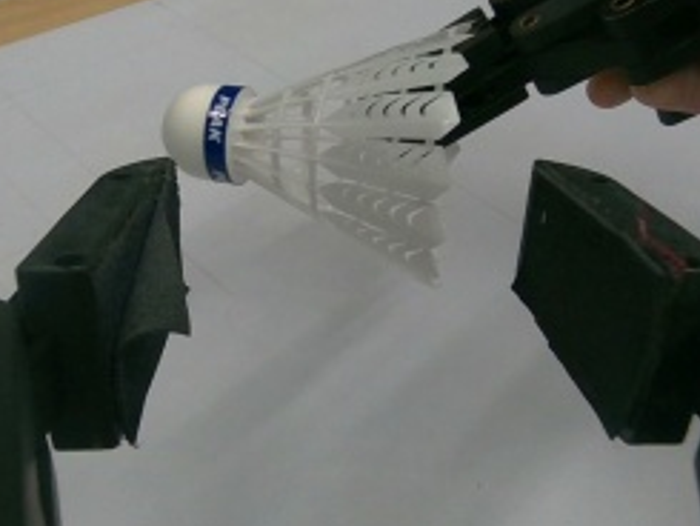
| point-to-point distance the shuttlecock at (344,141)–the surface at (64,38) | 0.282m |
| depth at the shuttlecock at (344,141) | 0.140m |
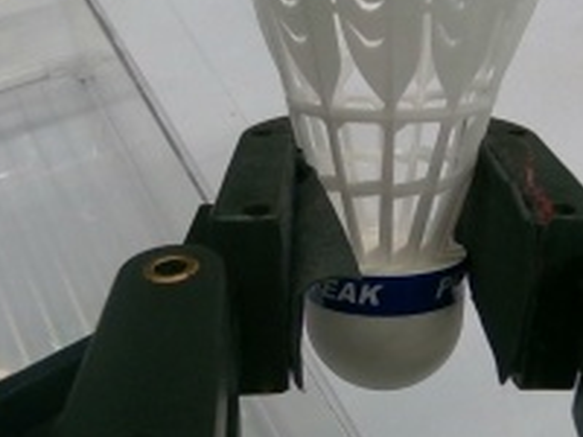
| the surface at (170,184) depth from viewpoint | 0.252m |
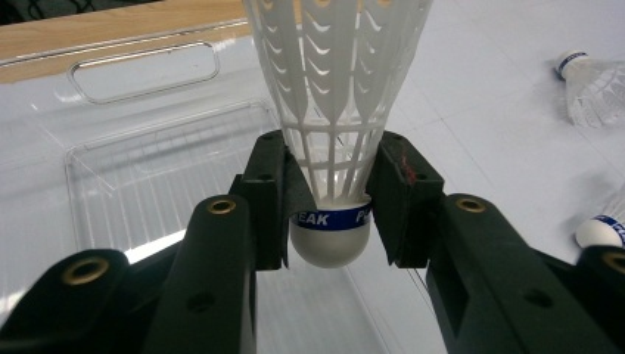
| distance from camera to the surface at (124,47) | 0.281m |
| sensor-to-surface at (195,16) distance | 0.333m |
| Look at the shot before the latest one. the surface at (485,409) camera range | 0.214m |
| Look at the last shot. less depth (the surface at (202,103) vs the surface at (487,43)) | the surface at (202,103) |
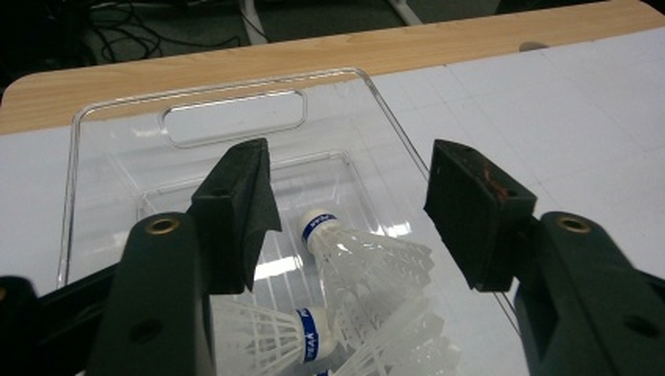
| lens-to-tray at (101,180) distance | 0.233m |
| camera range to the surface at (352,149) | 0.269m |
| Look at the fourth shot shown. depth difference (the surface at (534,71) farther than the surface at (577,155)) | 0.061m |
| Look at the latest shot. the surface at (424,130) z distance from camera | 0.288m |
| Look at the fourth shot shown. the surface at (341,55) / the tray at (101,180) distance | 0.255m |
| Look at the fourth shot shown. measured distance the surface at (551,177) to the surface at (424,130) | 0.107m |
